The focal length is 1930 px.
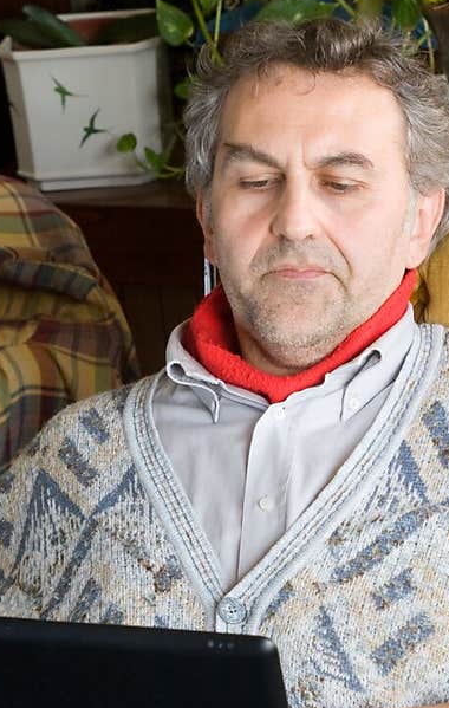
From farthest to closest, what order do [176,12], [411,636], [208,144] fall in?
[176,12] > [208,144] > [411,636]

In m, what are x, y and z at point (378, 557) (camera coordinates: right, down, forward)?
(0.12, 0.16, 1.52)

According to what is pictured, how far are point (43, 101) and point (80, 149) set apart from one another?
0.11 m

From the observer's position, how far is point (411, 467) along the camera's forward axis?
1.55m

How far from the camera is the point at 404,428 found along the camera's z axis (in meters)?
1.58

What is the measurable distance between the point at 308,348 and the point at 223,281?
101mm

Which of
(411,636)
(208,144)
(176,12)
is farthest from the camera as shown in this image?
(176,12)

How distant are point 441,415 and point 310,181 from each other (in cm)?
23

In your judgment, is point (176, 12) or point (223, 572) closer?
point (223, 572)

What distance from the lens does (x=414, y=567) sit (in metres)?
1.51

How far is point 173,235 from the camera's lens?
3.50m

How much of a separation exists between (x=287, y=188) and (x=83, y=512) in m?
0.32

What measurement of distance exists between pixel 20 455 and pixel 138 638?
655mm

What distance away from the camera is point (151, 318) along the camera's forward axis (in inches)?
145

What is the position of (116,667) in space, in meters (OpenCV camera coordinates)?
(-0.06, 0.18, 1.08)

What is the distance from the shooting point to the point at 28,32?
11.8 feet

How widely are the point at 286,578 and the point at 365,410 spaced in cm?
18

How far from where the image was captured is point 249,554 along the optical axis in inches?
61.6

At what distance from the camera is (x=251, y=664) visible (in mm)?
1060

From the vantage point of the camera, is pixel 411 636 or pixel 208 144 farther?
pixel 208 144

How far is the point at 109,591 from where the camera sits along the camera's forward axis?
61.9 inches

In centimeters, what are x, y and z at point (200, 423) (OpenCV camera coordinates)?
(-2, 6, 166)
